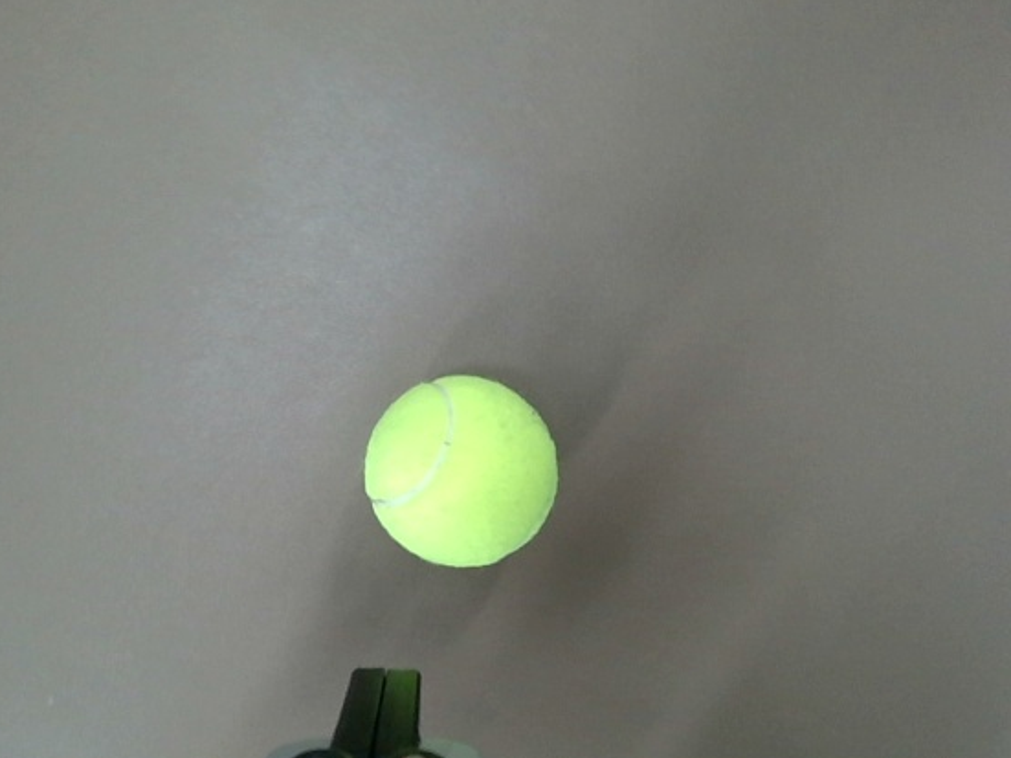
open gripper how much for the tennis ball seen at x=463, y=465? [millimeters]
About 63 mm.
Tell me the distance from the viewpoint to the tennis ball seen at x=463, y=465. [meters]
About 0.220 m.
